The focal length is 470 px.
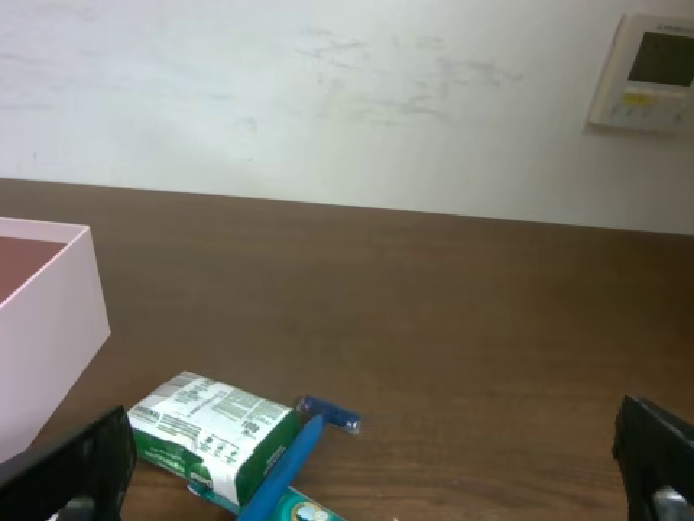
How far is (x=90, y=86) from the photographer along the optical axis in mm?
547

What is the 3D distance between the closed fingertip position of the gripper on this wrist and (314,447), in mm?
213

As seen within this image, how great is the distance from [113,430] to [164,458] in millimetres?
194

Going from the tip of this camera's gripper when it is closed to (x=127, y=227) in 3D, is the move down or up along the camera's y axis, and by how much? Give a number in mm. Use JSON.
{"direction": "up", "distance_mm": 70}

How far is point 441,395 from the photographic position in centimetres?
34.1

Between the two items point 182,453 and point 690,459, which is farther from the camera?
point 182,453

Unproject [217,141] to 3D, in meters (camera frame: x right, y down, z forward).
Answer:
(-0.160, -0.148, 0.583)

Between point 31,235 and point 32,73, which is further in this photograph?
point 32,73

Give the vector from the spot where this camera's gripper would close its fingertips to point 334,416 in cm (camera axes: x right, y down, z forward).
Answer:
(-1.0, 6.5, 20.7)

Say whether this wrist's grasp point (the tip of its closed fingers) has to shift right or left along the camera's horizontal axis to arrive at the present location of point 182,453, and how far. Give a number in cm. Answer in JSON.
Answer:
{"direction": "left", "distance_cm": 8.7}

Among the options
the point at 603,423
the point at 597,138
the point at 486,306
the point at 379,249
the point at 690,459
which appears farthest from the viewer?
the point at 597,138

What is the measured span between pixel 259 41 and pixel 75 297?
1.162ft

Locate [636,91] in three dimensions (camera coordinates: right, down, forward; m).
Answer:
(0.349, -0.203, 0.551)

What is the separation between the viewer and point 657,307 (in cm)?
48.2

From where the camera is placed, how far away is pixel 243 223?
553 millimetres

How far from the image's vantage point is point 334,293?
1.461 feet

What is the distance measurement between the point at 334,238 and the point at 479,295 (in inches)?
6.99

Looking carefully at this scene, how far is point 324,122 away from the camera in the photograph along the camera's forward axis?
0.574 metres

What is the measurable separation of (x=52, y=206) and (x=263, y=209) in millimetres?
240

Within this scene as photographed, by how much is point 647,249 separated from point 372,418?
0.495 metres

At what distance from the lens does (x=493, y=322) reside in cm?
43.0

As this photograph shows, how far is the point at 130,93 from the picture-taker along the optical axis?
551mm

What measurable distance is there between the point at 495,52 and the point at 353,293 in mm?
329

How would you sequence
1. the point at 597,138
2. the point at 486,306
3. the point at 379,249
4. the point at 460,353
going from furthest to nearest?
the point at 597,138, the point at 379,249, the point at 486,306, the point at 460,353

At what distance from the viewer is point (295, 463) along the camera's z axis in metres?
0.251

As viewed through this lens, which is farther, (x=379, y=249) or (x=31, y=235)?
(x=379, y=249)

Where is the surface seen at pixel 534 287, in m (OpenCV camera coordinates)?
(0.198, 0.028, 0.491)
